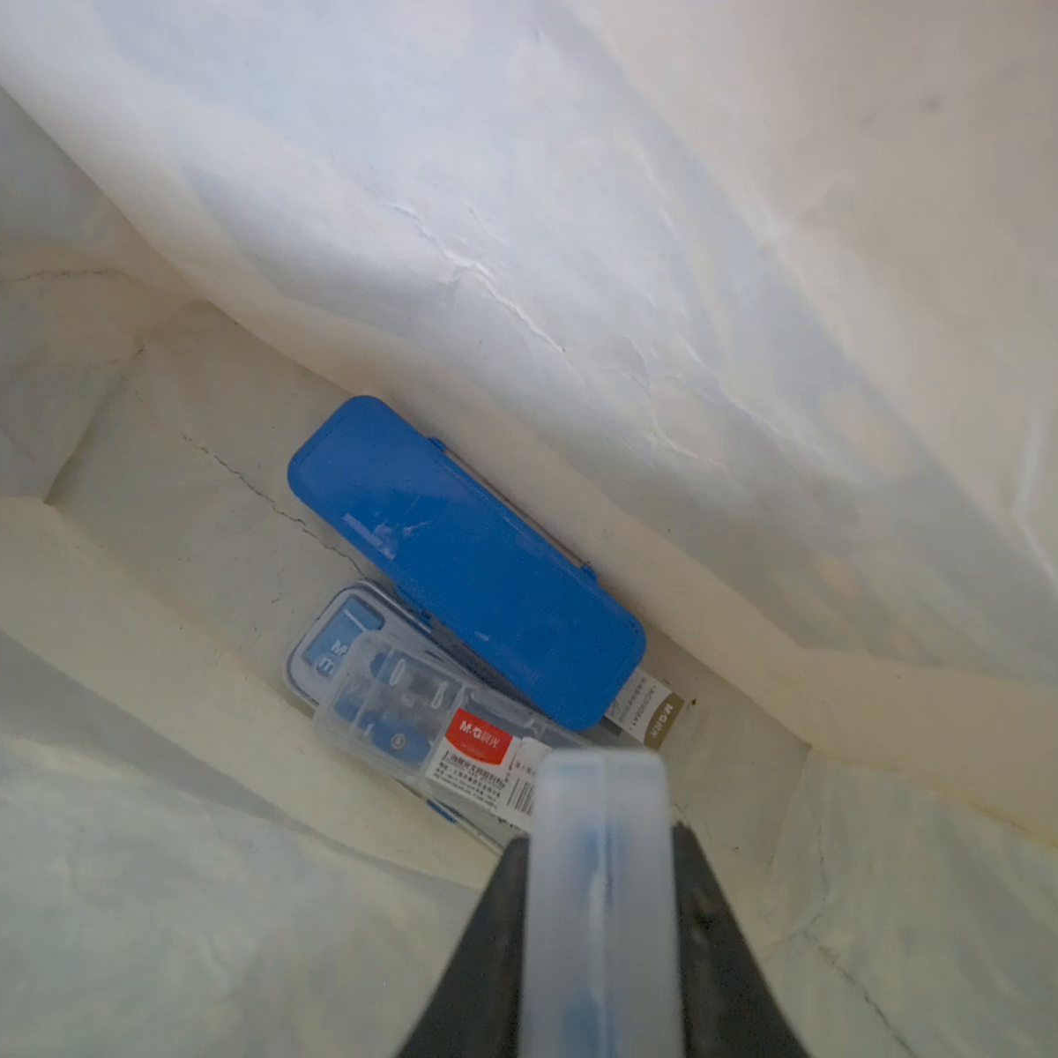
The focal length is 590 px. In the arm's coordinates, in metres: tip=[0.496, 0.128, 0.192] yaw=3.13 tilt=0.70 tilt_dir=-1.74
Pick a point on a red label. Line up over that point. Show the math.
Red label: at (479, 738)
Where the gripper would land: (602, 862)
Error right in the image: about -0.028 m
Error up in the image: about 0.005 m
Image right, in the arm's axes = (cos(yaw), sin(yaw)) = (cos(3.13), sin(3.13)) = (-1.000, 0.012)
Image up, in the arm's axes = (-sin(yaw), cos(yaw)) = (-0.012, -1.000)
Move = error right * image right + error up * image up = -0.028 * (-1.000, 0.012) + 0.005 * (-0.012, -1.000) = (0.028, -0.005) m
Target = tip + move = (0.496, 0.128) + (0.028, -0.005) = (0.524, 0.123) m
Distance to move = sqrt(0.028^2 + (-0.005)^2) = 0.028 m
Lined up before moving (within 0.02 m)? 0.028 >= 0.02, so no
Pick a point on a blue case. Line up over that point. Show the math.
Blue case: at (468, 568)
Where the gripper would land: (602, 862)
Error right in the image: about -0.036 m
Error up in the image: about 0.065 m
Image right, in the arm's axes = (cos(yaw), sin(yaw)) = (cos(3.13), sin(3.13)) = (-1.000, 0.012)
Image up, in the arm's axes = (-sin(yaw), cos(yaw)) = (-0.012, -1.000)
Move = error right * image right + error up * image up = -0.036 * (-1.000, 0.012) + 0.065 * (-0.012, -1.000) = (0.035, -0.065) m
Target = tip + move = (0.496, 0.128) + (0.035, -0.065) = (0.531, 0.063) m
Distance to move = sqrt(0.035^2 + (-0.065)^2) = 0.074 m
Lined up before moving (within 0.02 m)? 0.074 >= 0.02, so no
